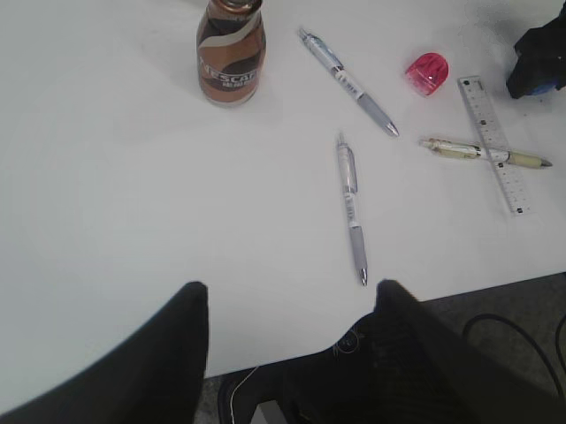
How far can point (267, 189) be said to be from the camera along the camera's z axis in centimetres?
41.2

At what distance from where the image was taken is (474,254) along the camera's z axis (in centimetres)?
43.6

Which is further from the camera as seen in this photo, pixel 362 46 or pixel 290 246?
pixel 362 46

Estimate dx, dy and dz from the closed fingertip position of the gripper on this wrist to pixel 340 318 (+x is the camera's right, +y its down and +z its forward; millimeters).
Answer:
(49, 79, 278)

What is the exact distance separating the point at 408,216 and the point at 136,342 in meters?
0.377

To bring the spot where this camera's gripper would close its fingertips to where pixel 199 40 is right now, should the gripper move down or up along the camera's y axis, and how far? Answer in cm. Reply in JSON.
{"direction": "up", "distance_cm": 15.6}

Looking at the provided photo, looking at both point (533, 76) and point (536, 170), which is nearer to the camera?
point (533, 76)

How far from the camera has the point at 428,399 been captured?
0.081 meters

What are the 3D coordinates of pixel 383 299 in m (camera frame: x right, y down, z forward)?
(0.024, 0.025, 0.108)

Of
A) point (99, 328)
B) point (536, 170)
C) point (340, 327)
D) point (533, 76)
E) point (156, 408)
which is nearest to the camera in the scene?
point (156, 408)

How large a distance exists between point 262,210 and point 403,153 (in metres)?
0.159

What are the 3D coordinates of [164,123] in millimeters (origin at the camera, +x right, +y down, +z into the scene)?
(-112, -70, 409)

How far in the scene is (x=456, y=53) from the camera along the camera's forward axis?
1.591 feet

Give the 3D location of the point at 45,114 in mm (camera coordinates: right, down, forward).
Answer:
(-213, -75, 392)

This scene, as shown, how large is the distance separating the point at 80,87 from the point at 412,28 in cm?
34.7

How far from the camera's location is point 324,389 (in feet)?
2.708

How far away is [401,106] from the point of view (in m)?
0.458

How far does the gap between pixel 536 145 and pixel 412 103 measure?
0.146 m

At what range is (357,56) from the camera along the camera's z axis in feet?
1.516

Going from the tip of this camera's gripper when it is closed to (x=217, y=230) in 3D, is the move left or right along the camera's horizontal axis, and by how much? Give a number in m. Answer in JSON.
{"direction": "left", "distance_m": 0.063}

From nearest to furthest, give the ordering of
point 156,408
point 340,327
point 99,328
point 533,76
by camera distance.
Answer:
point 156,408 → point 99,328 → point 340,327 → point 533,76

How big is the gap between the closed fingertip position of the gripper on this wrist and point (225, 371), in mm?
283

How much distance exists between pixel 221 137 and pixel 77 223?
14.8 cm

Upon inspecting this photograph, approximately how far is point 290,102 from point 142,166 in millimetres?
156

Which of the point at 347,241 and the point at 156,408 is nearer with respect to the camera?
the point at 156,408

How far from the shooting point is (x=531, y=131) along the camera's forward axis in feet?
1.575

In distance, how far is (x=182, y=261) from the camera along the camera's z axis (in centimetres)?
38.3
